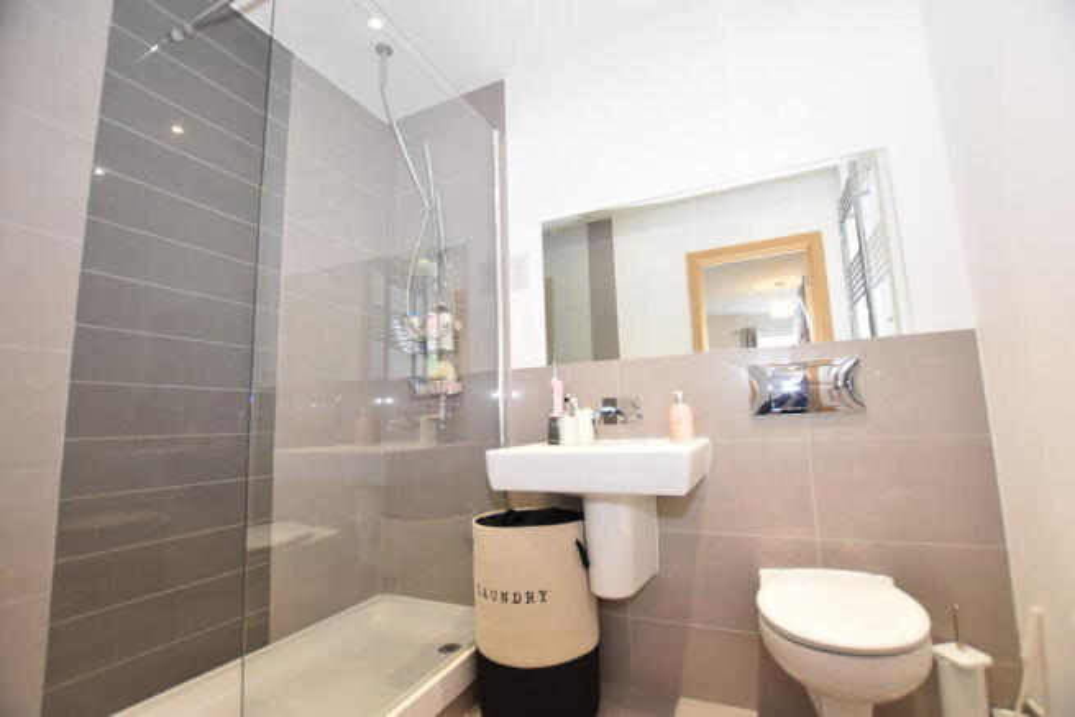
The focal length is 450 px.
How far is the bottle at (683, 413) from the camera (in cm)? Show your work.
Opposite edges: (679, 390), (682, 441)
True span ≈ 16.5 cm
Span in the image = √((682 - 679)² + (441 - 390)²) = 51 px
Distance = focal length · true span / span in the image = 450 · 16.5 / 51 = 145.6 cm
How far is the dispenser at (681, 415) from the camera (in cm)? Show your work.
Opposite edges: (678, 390), (682, 441)
True span ≈ 16.7 cm
Span in the image = √((682 - 678)² + (441 - 390)²) = 51 px
Distance = focal length · true span / span in the image = 450 · 16.7 / 51 = 147.4 cm
